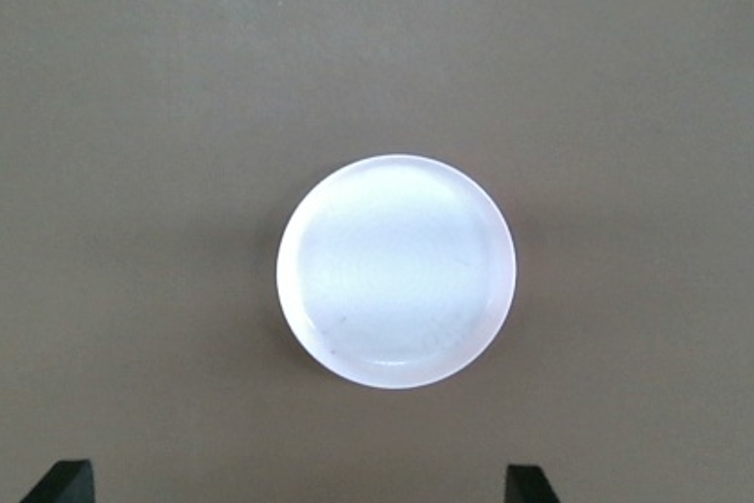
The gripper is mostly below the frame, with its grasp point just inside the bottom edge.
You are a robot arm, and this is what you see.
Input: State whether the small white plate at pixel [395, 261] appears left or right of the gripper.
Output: Right.
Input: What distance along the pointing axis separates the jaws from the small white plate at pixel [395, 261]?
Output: 39.5 cm.
